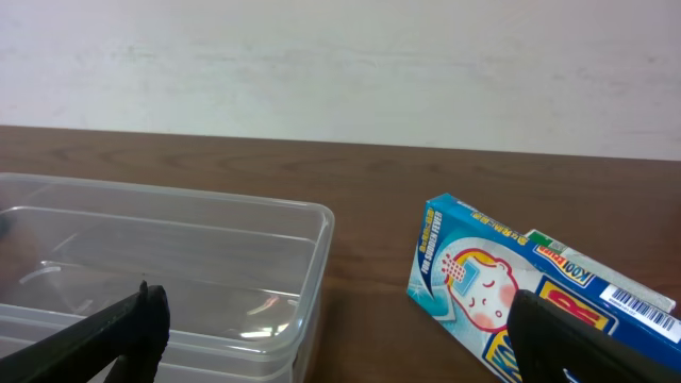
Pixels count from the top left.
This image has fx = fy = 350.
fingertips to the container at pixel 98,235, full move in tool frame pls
left by 8.8 inches; down by 3.9 inches; forward by 7.8 inches
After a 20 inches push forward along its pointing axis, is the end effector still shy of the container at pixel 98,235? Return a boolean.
false
